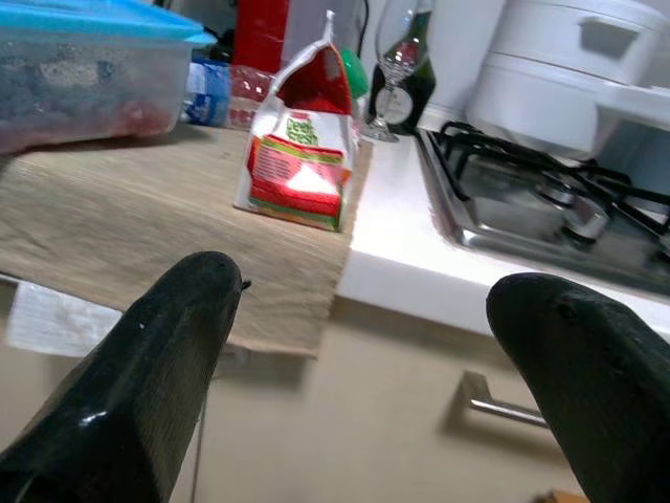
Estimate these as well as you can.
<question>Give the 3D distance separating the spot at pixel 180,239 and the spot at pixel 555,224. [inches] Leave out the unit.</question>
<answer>10.7</answer>
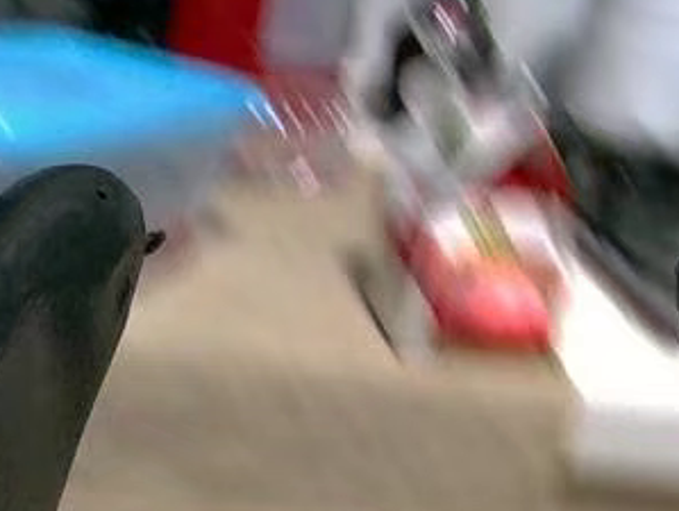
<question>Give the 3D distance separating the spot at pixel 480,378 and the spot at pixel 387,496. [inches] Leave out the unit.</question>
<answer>2.3</answer>
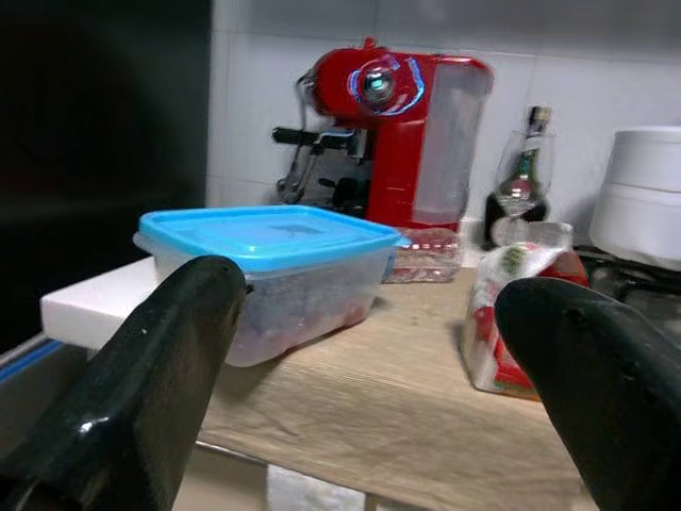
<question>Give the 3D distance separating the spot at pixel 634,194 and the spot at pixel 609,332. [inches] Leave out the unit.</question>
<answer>22.7</answer>
